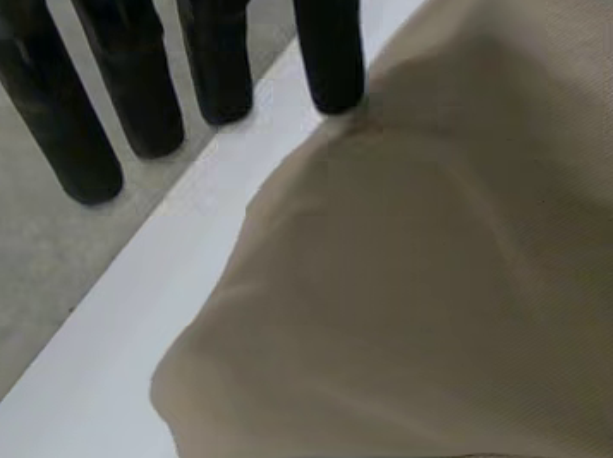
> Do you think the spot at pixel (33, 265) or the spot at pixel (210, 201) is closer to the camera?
spot at pixel (210, 201)
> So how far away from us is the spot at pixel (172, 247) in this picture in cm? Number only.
43.8
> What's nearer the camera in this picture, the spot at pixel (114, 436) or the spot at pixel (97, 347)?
spot at pixel (114, 436)
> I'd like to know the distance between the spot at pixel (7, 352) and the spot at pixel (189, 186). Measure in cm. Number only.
18.5
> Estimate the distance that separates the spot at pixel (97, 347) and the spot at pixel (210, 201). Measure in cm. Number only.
11.7
